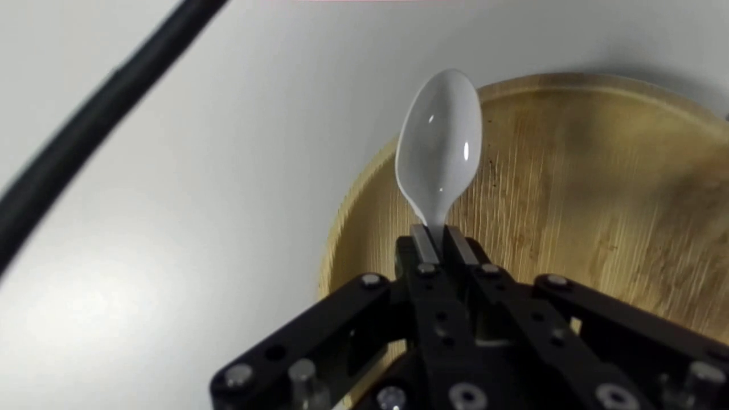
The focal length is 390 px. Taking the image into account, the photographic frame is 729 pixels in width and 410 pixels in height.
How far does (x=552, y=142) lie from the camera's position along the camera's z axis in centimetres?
22.7

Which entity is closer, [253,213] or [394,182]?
[394,182]

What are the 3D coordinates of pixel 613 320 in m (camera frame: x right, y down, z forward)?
(0.066, 0.030, 0.101)

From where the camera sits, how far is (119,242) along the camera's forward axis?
0.933 feet

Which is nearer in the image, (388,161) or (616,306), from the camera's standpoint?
(616,306)

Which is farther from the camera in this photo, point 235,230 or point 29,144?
point 29,144

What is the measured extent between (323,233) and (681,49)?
0.765 feet

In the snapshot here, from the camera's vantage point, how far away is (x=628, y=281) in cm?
22.4

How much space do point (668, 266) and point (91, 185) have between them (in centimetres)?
38.2

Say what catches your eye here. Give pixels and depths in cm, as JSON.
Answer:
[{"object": "round wooden plate", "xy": [524, 188], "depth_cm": 23.3}, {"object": "white plastic spoon", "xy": [441, 143], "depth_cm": 16.9}]

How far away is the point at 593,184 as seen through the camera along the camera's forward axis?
0.744 ft

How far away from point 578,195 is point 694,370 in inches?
6.34

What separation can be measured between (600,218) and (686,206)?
0.145 feet

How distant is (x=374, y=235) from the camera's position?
24.5 centimetres

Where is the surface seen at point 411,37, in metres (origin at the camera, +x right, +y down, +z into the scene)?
(0.033, -0.106, 0.246)

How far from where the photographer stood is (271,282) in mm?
263

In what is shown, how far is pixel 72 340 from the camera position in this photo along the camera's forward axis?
0.29m

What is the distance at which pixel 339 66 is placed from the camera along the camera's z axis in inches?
10.01
